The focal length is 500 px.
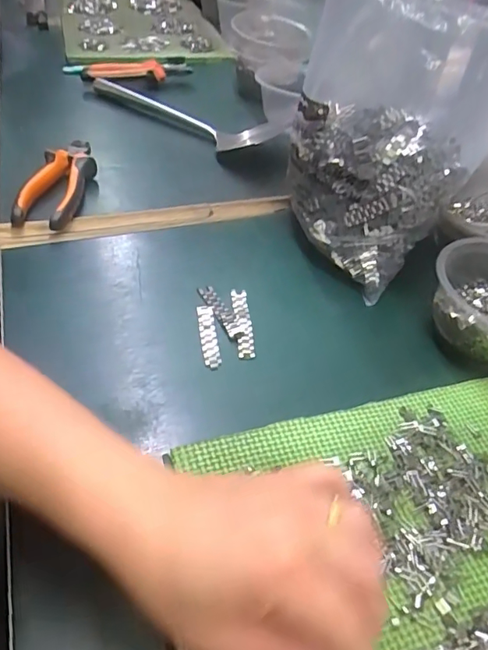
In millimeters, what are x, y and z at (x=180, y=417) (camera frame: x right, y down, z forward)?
(-45, 65, 352)

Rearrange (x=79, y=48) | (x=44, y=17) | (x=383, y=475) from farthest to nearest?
(x=44, y=17) > (x=79, y=48) > (x=383, y=475)

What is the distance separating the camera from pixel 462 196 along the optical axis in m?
0.530

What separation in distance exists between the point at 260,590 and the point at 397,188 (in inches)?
13.29

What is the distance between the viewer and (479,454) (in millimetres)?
342

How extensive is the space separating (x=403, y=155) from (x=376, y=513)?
10.99 inches

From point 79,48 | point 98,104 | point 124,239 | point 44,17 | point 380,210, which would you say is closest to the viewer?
point 380,210

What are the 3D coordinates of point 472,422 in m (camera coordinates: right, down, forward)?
(0.164, 0.070, 0.361)

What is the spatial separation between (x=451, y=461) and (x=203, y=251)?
0.911 ft

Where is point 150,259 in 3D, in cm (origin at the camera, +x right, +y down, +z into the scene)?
(-8.6, -6.1, 46.4)

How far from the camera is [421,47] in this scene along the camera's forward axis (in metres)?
0.462

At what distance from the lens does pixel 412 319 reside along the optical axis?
46.0 centimetres

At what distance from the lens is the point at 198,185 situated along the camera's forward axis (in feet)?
1.868

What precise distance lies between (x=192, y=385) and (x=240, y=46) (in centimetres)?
63.1

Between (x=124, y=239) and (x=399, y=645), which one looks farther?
(x=124, y=239)

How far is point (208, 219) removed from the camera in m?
0.523

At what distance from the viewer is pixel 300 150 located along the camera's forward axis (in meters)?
0.455

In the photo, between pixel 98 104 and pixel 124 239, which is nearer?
pixel 124 239

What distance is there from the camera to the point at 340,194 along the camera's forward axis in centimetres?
44.1

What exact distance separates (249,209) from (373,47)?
0.190 meters

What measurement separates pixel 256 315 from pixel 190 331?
59 mm

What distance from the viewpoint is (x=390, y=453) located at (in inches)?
13.16
